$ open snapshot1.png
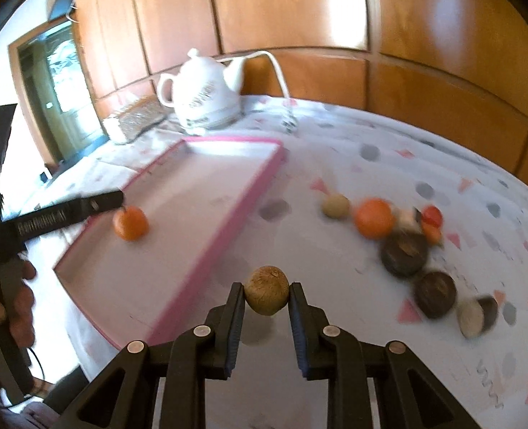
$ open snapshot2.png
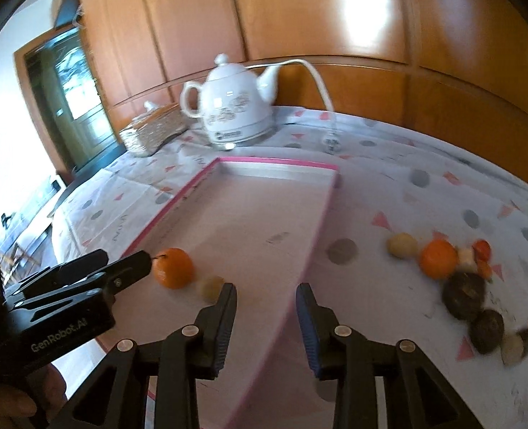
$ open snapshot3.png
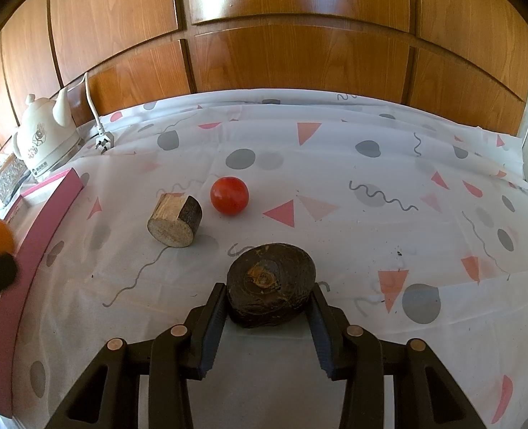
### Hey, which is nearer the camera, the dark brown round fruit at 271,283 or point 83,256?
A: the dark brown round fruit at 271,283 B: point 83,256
A

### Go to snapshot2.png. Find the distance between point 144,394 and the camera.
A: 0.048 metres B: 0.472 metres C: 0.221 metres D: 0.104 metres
A

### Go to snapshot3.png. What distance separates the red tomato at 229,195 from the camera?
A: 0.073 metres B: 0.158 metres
B

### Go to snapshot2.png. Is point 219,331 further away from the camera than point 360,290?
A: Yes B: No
B

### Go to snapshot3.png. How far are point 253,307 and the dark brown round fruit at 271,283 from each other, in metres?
0.014 metres

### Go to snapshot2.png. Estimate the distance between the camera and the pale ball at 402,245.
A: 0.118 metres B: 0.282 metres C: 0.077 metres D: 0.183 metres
D

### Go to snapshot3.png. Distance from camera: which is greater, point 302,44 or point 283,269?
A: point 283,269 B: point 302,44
B

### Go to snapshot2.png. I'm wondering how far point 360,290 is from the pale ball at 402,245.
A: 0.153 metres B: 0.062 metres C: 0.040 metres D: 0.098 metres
B

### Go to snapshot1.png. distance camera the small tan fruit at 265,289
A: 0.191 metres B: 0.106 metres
B

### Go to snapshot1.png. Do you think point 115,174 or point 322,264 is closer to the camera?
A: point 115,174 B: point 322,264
B

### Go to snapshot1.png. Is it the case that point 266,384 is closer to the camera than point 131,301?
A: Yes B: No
A

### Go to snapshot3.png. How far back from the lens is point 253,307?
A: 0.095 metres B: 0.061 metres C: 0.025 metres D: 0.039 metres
A

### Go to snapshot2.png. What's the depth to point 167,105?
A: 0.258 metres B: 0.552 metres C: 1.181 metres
B

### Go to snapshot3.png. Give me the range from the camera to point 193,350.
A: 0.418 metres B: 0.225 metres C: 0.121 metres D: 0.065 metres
D

